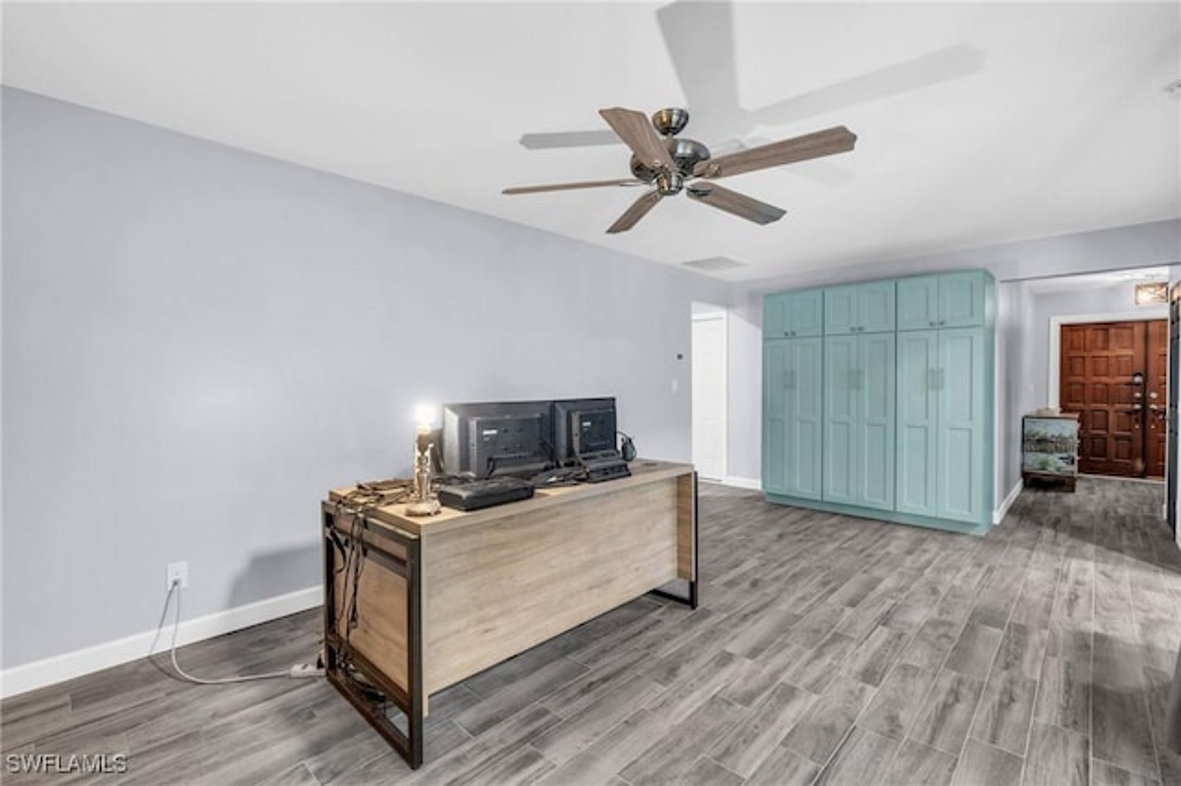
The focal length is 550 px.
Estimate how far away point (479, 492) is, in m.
2.047
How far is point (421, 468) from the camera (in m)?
2.029
